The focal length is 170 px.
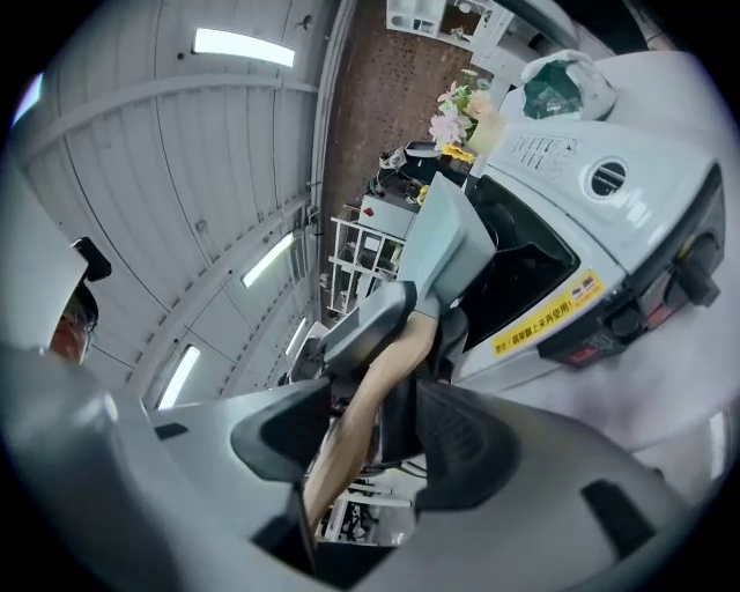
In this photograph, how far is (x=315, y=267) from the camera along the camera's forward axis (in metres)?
4.497

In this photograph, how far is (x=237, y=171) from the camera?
154.7 cm

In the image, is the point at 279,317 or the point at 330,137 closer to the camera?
the point at 330,137

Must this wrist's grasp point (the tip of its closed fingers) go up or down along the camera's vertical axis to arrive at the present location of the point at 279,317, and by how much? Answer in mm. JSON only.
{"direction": "down", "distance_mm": 443}

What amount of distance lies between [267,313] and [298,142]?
346.0cm

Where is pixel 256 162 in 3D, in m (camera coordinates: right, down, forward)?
(-1.587, -1.809, 1.742)

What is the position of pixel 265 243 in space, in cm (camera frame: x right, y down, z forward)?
(-190.0, -93.5, 270.3)

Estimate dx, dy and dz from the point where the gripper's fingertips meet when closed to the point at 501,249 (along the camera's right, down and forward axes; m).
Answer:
(0.126, -0.098, 0.034)

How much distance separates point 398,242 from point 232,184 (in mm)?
2705

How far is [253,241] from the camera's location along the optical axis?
7.268ft

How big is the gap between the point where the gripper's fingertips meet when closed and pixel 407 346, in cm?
3.6

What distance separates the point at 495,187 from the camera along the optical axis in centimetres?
16.1

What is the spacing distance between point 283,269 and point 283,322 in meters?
1.397

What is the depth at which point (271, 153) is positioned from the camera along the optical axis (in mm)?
1900

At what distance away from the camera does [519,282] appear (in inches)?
4.15

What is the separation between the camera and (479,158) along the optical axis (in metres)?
0.362

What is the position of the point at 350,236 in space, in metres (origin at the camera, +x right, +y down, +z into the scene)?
(-0.495, -1.286, 3.590)

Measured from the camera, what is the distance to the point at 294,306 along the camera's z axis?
4.436 meters

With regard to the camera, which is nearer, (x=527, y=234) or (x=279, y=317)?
(x=527, y=234)

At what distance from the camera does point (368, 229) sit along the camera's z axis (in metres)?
2.993

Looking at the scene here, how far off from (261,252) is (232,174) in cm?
141.8

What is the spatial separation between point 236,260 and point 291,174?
1.860 metres

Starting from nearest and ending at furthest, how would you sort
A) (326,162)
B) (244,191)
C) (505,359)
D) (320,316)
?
1. (505,359)
2. (244,191)
3. (326,162)
4. (320,316)

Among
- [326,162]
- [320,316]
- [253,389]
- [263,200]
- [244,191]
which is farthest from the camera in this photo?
[320,316]

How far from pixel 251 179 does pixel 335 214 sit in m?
1.976

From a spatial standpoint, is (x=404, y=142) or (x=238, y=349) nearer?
(x=404, y=142)

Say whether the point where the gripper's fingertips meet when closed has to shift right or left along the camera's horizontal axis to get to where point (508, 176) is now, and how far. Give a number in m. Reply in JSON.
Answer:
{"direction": "right", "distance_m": 0.151}
